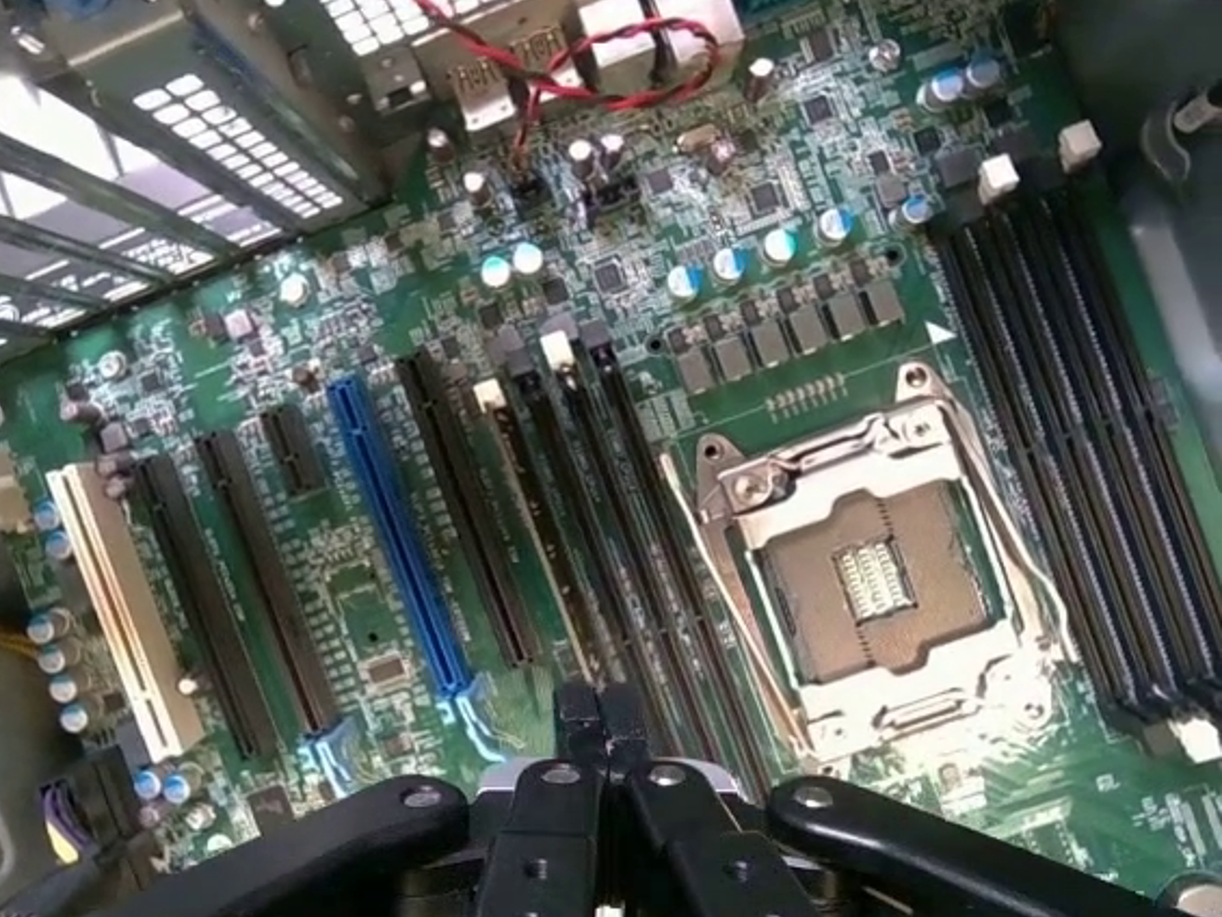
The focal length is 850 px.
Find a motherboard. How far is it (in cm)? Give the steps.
Position in the image: (762, 403)
Endpoints: (84, 738), (1167, 345)
Size in pixels = √((1167 − 84)² + (738 − 345)²) = 1152 px
True size ≈ 31.8 cm
Distance from the camera = focal length × true size / size in pixels = 850 × 31.8 / 1152 = 23.5 cm
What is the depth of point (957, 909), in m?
0.086
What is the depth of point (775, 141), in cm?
22.4
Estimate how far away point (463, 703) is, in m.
0.223
